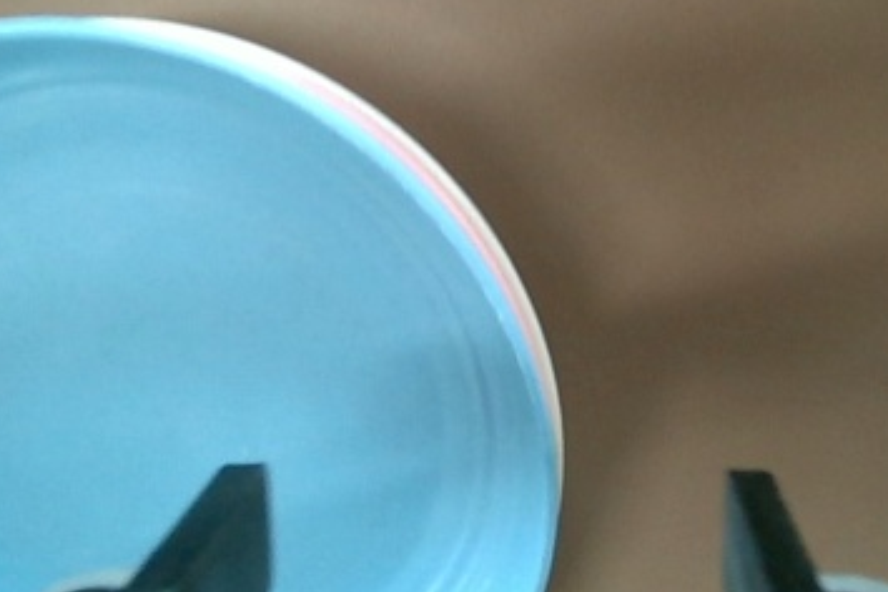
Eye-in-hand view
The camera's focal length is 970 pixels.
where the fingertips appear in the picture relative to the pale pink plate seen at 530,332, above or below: Below.
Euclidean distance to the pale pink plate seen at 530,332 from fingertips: 6 cm.
